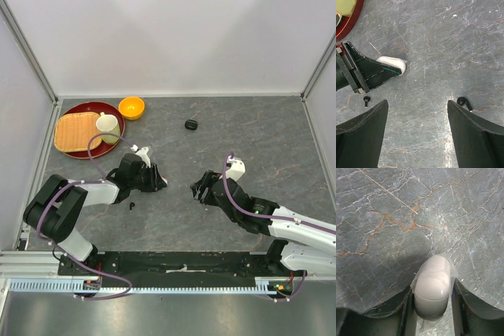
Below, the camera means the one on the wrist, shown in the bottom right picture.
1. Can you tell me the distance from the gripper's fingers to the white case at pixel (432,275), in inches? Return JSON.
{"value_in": 1.4}
